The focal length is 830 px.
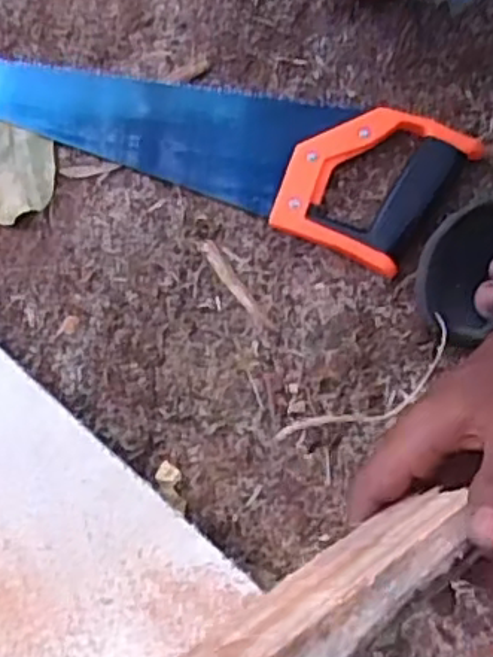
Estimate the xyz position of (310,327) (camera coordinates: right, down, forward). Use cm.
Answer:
(4.7, -0.2, 60.9)

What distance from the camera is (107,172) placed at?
625mm

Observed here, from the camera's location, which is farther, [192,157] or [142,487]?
[192,157]

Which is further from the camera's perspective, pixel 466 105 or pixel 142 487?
pixel 466 105

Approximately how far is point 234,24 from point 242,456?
332mm

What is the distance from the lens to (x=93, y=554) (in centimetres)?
55.8

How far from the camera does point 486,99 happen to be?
621 millimetres

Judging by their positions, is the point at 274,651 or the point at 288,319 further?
the point at 288,319

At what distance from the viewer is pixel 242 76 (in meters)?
0.627

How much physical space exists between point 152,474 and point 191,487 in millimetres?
29

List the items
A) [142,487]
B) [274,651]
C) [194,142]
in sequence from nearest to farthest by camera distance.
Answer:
[274,651]
[142,487]
[194,142]

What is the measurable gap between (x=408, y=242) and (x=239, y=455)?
197 mm

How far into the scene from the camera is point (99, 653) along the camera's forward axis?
55.2cm

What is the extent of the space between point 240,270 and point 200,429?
0.119 meters

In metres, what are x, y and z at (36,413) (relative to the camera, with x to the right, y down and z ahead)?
(-0.139, 0.055, 0.562)

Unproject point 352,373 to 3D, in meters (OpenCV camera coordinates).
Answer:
(0.076, 0.031, 0.602)

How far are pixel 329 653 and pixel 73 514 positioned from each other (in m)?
0.286

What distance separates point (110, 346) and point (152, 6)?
0.272m

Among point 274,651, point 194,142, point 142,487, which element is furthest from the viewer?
point 194,142

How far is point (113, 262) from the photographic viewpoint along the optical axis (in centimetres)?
61.9

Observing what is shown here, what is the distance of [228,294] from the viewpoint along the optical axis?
61.7 cm

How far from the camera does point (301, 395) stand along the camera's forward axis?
603mm

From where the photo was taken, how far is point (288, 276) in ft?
2.018
